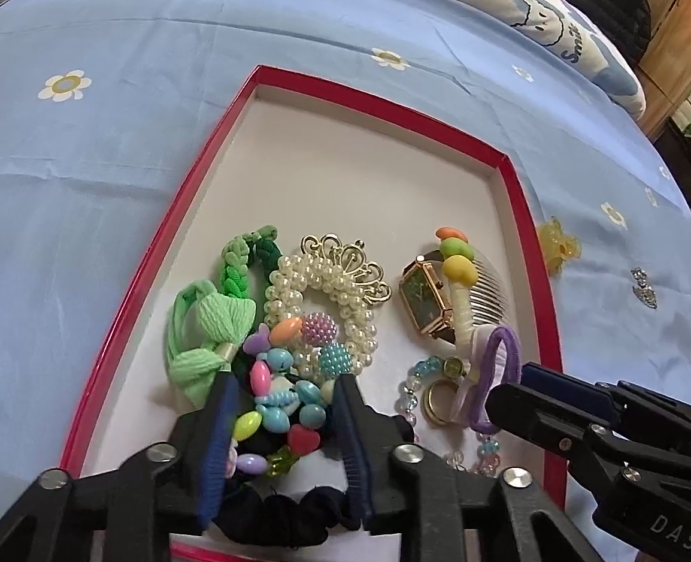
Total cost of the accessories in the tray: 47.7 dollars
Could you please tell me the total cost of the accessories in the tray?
The accessories cost 47.7 dollars in total.
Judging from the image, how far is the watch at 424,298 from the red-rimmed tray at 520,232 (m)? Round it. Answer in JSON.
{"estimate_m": 0.12}
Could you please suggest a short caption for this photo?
Hair ties and jewellery in a tray
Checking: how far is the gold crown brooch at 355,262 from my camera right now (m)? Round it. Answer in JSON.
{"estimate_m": 0.20}
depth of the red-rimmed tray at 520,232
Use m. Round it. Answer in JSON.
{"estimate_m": 0.25}
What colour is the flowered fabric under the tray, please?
Light blue
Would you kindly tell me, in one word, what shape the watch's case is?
Rectangular
